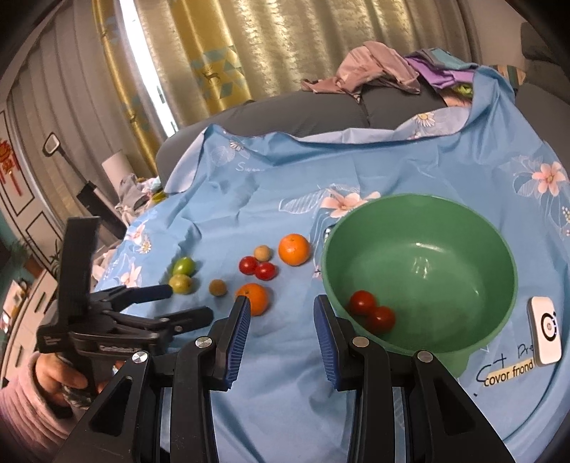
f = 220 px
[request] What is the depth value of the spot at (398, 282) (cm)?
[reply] 23.8 cm
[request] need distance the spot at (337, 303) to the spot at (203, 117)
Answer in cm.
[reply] 119.3 cm
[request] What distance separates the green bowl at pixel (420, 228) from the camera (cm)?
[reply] 24.8 cm
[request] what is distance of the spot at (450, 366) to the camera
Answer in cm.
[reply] 9.8 cm
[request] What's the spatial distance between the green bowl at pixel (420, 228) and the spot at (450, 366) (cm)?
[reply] 19.5 cm
